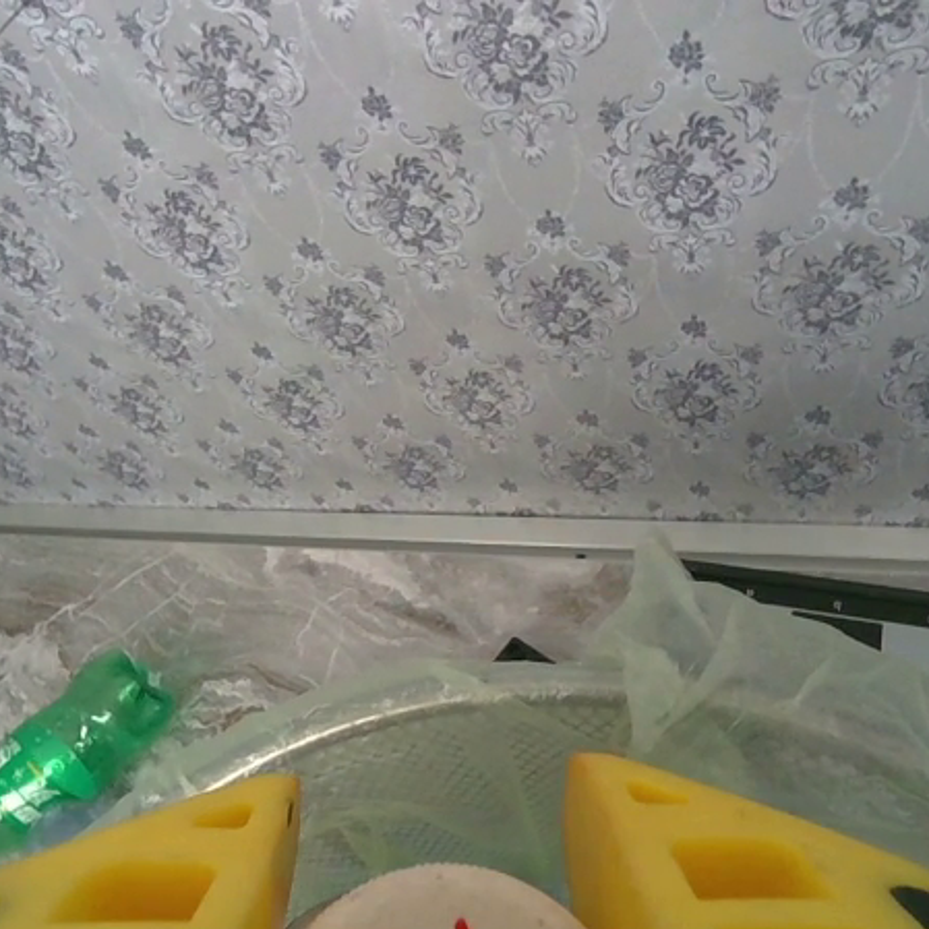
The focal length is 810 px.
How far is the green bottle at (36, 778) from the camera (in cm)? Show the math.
True span ≈ 5.0 cm
Endpoints: (3, 741), (61, 806)
Span in pixels = √((61 − 3)² + (806 − 741)²) = 87 px
Distance = focal length × true span / span in pixels = 810 × 5.0 / 87 = 46.6 cm
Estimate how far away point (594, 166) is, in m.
0.32
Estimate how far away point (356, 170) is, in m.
0.34
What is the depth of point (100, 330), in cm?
46.9
